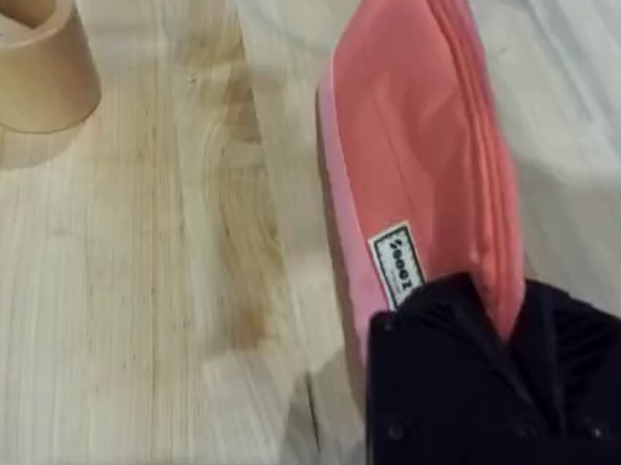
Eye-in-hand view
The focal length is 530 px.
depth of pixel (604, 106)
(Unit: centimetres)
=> Approx. 36.0 cm
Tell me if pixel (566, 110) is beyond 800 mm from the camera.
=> No
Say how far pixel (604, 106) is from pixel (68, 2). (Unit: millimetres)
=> Approx. 333 mm
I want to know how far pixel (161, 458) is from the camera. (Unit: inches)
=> Approx. 8.7 in
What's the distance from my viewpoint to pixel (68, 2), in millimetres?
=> Approx. 263 mm
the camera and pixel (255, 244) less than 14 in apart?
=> Yes
